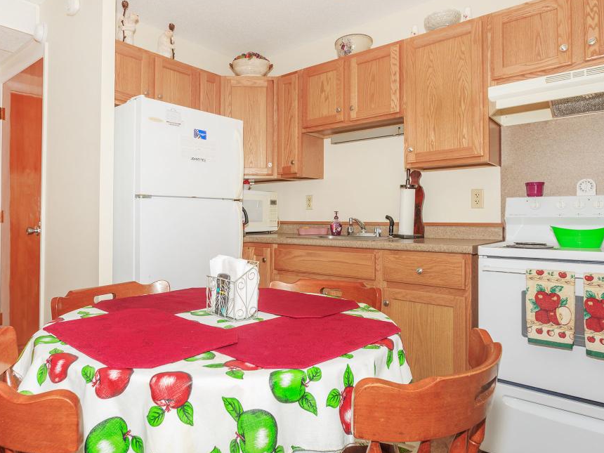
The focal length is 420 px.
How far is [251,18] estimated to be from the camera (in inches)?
123

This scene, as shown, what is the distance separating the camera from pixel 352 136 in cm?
320

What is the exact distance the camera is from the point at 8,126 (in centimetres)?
303

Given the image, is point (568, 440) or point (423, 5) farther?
point (423, 5)

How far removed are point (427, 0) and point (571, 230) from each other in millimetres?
1846

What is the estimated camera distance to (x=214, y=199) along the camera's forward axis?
8.41ft

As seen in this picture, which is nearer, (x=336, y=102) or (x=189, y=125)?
(x=189, y=125)

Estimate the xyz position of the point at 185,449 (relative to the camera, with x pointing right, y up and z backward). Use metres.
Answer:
(-0.20, -0.37, -0.68)

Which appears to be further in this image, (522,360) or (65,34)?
(65,34)

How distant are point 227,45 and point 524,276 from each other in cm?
298

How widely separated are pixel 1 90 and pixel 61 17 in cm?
104

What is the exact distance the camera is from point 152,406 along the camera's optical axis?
689 mm

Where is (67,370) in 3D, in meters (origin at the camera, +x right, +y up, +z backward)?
(-0.45, -0.28, -0.77)

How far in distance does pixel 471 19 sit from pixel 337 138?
3.85ft

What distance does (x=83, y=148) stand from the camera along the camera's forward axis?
7.58 feet

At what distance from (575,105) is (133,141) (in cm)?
235

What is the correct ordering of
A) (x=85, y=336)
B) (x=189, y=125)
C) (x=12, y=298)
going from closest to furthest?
(x=85, y=336), (x=189, y=125), (x=12, y=298)

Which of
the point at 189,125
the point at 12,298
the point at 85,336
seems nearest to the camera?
the point at 85,336

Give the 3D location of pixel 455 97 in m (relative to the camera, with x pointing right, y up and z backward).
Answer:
(0.88, 0.75, -2.51)

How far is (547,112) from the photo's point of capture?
2.49 m

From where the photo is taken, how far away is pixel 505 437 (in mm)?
1853

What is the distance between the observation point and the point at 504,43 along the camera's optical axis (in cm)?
237

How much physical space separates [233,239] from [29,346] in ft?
5.86
